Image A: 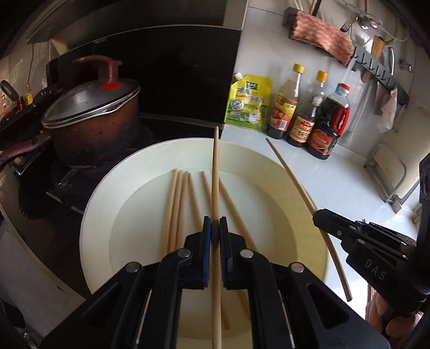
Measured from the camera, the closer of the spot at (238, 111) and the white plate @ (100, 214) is the white plate @ (100, 214).
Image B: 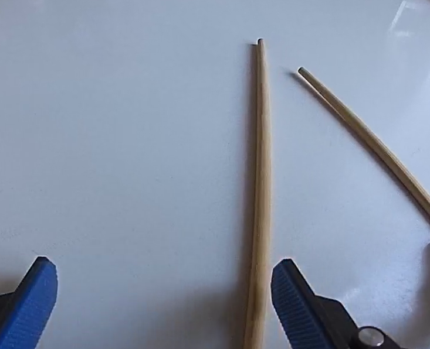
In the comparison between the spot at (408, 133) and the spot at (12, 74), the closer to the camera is the spot at (12, 74).
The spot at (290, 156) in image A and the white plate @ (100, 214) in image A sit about 45.6 cm from each other.
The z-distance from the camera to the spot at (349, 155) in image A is 51.1 cm.
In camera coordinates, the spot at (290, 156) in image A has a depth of 42.8 cm.
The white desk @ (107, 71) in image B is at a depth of 18.7 cm.
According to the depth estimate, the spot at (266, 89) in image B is 19.2 cm from the camera.
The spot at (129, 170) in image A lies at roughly 21.3 cm from the camera.
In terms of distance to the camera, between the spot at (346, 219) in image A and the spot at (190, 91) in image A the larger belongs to the spot at (190, 91) in image A.
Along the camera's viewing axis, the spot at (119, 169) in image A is 19.5 cm out.
